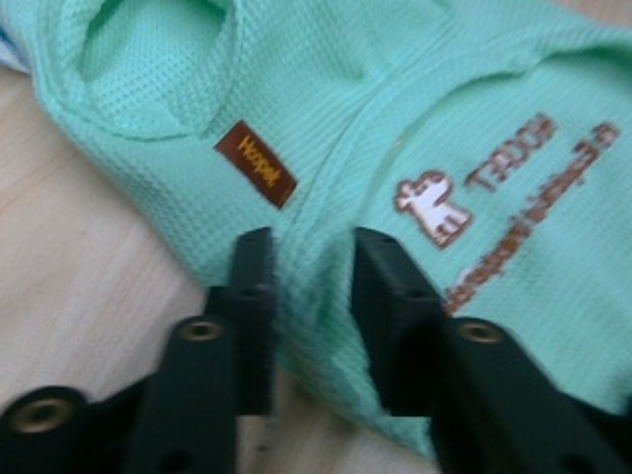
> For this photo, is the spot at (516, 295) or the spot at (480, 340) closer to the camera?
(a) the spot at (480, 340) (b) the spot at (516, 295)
a
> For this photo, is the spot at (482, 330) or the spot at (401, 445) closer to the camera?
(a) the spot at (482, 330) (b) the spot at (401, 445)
a
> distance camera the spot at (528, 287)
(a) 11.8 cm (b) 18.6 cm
a
